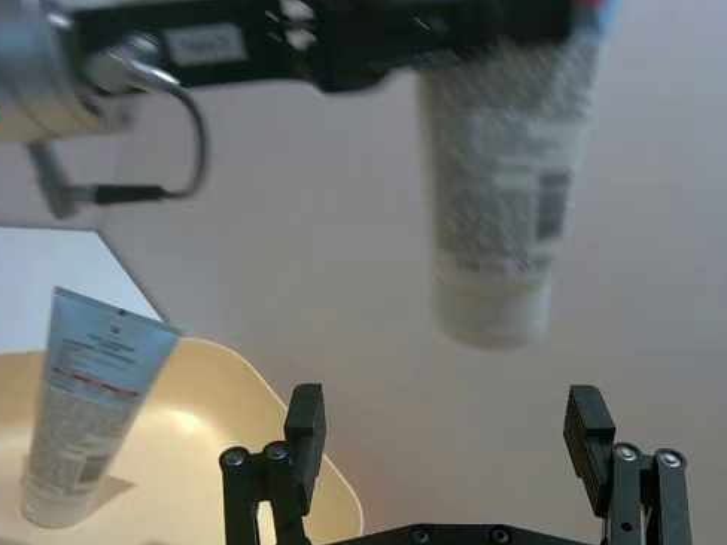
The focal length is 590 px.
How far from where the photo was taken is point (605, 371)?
1.151 feet

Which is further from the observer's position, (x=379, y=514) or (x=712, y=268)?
(x=379, y=514)

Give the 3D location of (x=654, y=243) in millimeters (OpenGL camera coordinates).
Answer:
(171, 17, -331)

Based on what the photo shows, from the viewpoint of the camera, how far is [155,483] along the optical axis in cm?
48.6

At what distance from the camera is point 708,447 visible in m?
0.311

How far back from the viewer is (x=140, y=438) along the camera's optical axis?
521 mm

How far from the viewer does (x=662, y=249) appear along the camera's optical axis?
1.078 feet

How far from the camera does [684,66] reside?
1.048 ft

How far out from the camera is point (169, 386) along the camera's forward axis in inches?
21.78

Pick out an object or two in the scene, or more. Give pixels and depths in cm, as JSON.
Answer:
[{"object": "held tube", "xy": [505, 195], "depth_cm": 19.2}]

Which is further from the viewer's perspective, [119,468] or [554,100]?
[119,468]

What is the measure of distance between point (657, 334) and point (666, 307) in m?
0.017

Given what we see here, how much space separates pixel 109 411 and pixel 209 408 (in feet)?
0.622

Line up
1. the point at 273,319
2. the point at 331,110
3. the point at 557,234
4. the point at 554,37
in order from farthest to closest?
the point at 273,319 → the point at 331,110 → the point at 557,234 → the point at 554,37

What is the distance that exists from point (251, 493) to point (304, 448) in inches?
0.70

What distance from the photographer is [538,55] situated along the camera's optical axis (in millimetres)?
173

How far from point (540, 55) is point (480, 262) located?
0.070m

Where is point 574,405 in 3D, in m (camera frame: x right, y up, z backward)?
(0.059, -0.037, -0.159)
